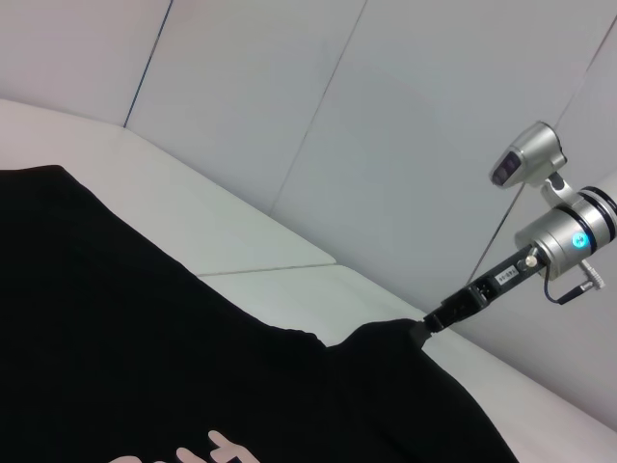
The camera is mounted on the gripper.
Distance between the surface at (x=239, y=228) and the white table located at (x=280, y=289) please around 7.9 inches
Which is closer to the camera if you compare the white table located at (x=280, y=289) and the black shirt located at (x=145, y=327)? the black shirt
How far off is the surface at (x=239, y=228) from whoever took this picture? around 35.4 inches
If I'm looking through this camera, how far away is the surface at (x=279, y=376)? around 20.1 inches
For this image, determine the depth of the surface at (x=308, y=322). around 26.4 inches
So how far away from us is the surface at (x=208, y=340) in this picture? around 20.4 inches
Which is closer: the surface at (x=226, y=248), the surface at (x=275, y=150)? the surface at (x=226, y=248)
